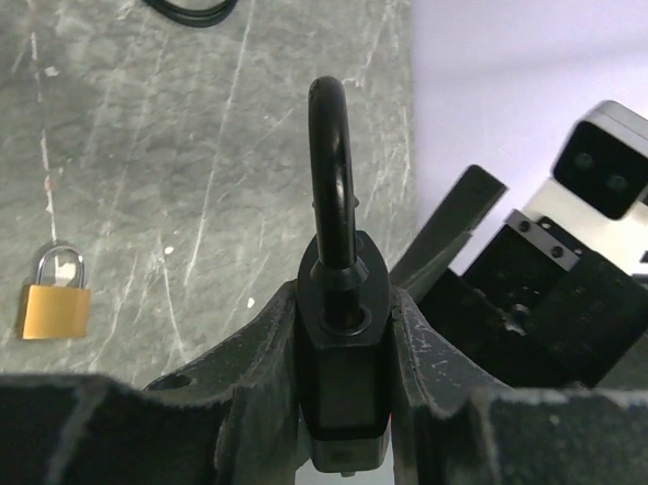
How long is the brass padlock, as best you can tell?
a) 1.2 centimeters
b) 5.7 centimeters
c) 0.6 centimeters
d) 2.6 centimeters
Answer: b
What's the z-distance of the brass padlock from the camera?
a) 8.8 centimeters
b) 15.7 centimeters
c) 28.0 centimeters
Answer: c
